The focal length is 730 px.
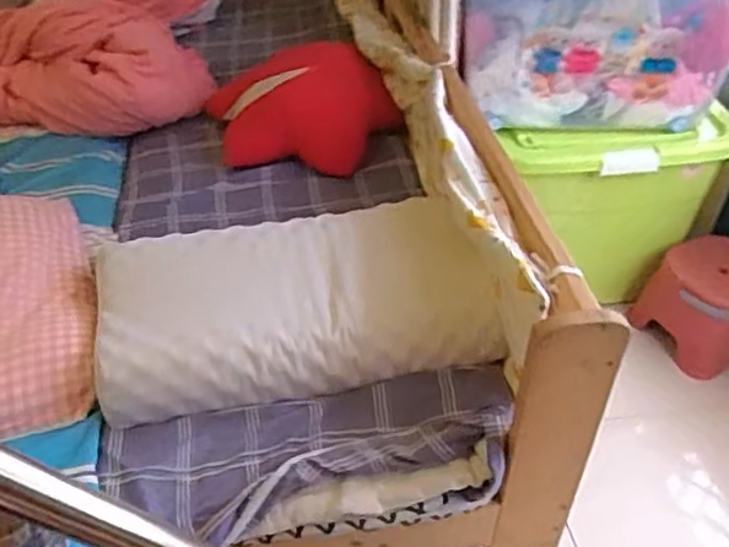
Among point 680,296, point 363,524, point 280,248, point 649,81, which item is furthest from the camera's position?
point 680,296

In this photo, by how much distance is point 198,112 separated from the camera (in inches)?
61.44

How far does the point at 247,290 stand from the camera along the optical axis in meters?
1.130

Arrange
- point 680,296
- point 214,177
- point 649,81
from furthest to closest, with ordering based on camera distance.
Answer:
point 680,296 → point 649,81 → point 214,177

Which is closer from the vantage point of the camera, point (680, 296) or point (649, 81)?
point (649, 81)

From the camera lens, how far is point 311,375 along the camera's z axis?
0.949 metres

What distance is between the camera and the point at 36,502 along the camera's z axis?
12.09 inches

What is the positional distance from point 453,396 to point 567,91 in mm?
846

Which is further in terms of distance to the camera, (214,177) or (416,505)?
(214,177)

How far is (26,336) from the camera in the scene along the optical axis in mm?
971

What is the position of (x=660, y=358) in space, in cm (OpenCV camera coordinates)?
(72.9, 21.4, 186.5)

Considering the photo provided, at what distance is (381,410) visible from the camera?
3.278 ft

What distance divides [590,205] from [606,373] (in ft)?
3.262

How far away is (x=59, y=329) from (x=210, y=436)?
27.9 cm

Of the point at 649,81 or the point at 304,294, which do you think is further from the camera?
the point at 649,81

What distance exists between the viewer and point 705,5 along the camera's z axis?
146.7 cm

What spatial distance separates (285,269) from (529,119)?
75.5cm

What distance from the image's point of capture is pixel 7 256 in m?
1.053

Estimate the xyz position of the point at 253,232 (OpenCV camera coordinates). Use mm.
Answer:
(-174, -63, 1120)

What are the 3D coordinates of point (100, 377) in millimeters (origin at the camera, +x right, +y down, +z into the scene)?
(-342, 134, 915)

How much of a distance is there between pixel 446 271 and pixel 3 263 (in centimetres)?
66.3

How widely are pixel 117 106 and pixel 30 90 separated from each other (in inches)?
7.27

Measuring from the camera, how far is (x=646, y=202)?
167.7 cm
